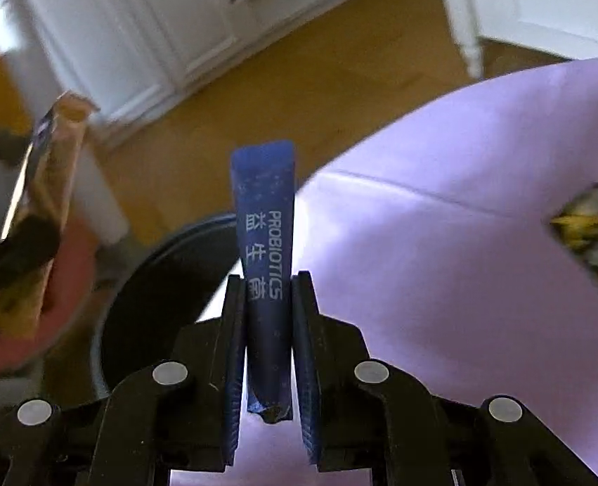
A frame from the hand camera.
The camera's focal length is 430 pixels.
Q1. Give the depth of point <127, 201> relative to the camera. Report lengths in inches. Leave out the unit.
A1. 59.6

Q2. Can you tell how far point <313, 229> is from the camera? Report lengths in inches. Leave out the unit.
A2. 11.4

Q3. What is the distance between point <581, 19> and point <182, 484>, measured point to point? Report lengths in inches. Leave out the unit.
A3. 47.1

